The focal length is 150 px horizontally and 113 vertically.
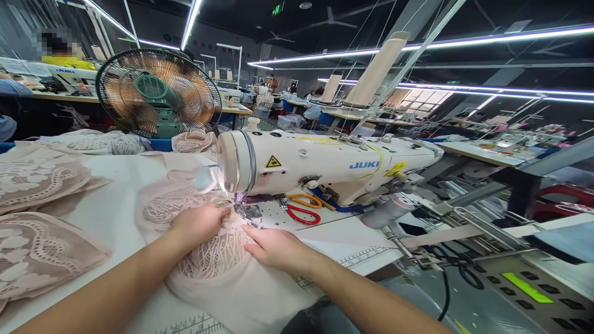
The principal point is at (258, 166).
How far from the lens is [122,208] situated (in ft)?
0.99

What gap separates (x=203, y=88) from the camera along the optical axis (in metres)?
0.74

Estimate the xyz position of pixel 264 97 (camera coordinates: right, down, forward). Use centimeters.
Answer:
(16.8, -246.4, 394.4)

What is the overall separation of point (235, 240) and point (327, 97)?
1.920 feet

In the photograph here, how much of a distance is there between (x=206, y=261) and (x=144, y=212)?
0.17m

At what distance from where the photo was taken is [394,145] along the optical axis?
0.30 meters

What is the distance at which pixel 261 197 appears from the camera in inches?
9.03

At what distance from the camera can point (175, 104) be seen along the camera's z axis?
2.116ft

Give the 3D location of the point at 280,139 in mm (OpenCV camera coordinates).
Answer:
(30, -48, 195)

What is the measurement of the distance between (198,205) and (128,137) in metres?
0.51

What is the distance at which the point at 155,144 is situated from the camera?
0.63 meters

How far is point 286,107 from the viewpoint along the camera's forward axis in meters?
3.72

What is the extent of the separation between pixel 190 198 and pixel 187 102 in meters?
0.67

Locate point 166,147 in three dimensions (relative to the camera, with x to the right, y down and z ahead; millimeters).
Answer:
(-410, -113, 657)

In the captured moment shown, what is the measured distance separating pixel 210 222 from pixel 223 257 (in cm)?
7.5

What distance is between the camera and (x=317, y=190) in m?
0.43

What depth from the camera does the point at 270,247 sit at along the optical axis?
21.6cm

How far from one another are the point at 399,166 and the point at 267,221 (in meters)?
0.30
